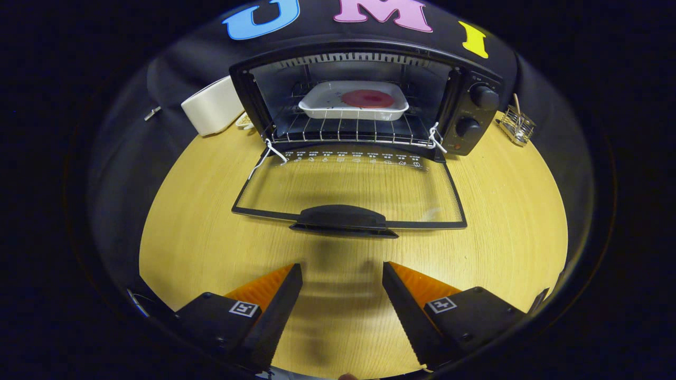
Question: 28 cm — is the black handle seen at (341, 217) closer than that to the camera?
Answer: yes

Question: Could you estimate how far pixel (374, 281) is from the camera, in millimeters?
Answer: 167 mm

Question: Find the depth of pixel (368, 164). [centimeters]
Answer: 25.0 cm

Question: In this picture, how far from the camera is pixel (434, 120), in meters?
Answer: 0.187 m

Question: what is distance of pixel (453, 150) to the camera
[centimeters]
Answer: 21.0 cm

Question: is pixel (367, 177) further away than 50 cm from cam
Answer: no

